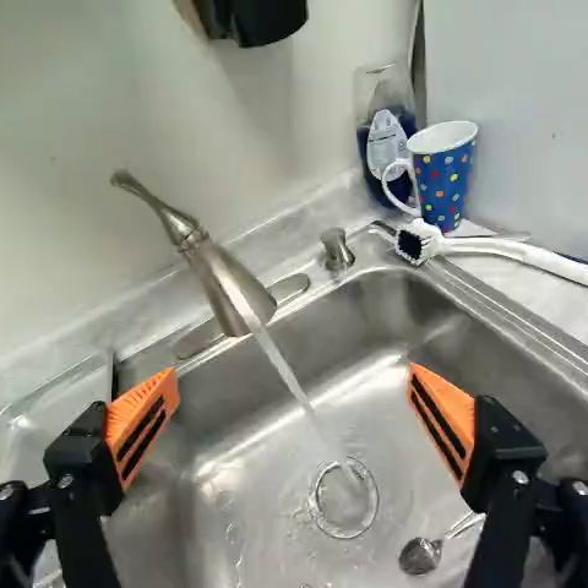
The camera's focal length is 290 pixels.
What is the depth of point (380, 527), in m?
0.427
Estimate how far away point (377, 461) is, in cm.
48.4
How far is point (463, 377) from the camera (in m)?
0.461
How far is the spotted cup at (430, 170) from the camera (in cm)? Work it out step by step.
Real size ≈ 10.6 cm
Edges: (393, 162), (468, 179)
Size in pixels = √((468 − 393)² + (179 − 162)²) = 77 px
Depth = focal length × real size ÷ size in pixels = 290 × 10.6 ÷ 77 = 39.9 cm
